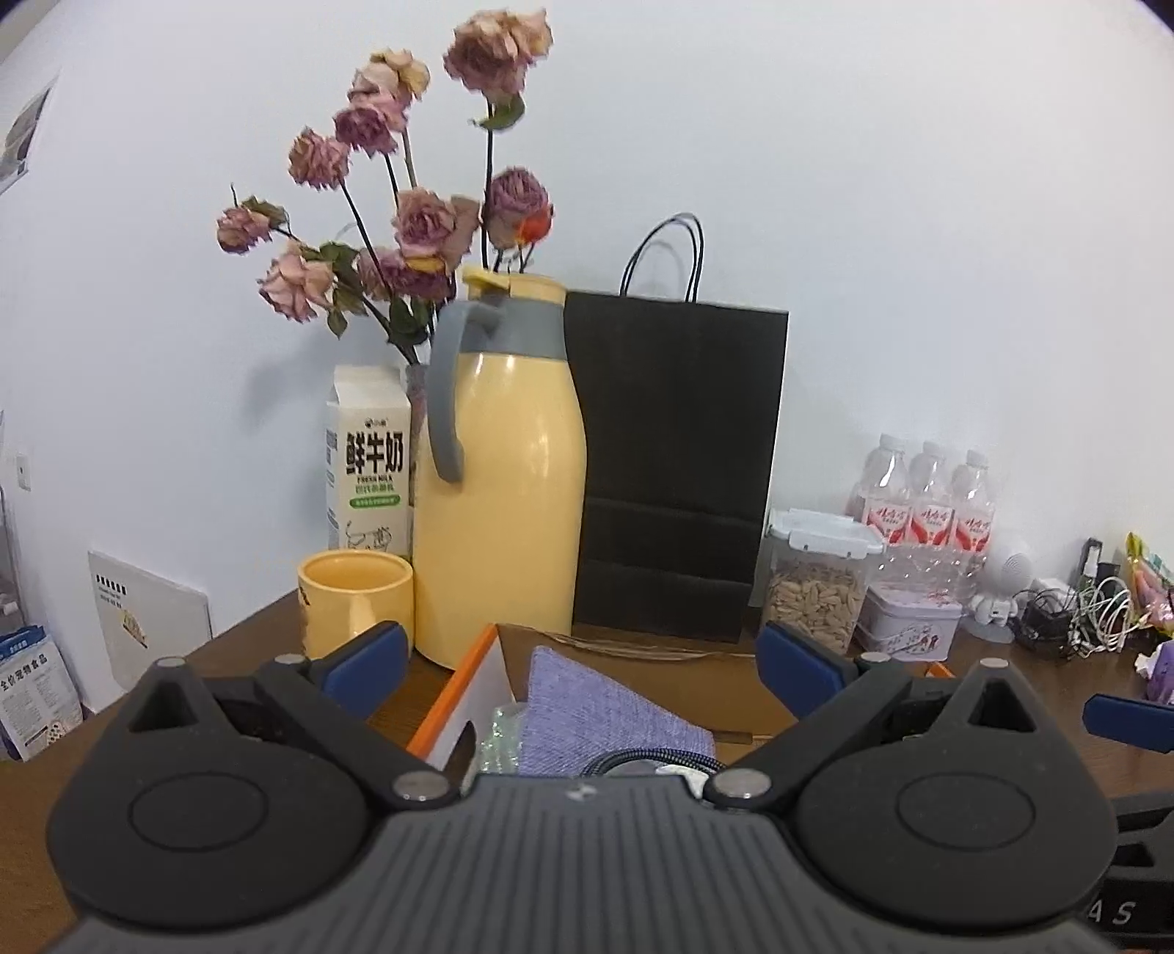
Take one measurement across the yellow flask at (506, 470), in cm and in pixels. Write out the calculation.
Real size ≈ 13.1 cm
Edge pixels: (418, 465), (585, 475)
Size in pixels = √((585 - 418)² + (475 - 465)²) = 167 px
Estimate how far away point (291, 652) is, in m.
0.404
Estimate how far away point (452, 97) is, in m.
0.577
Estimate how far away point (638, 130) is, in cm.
56.0
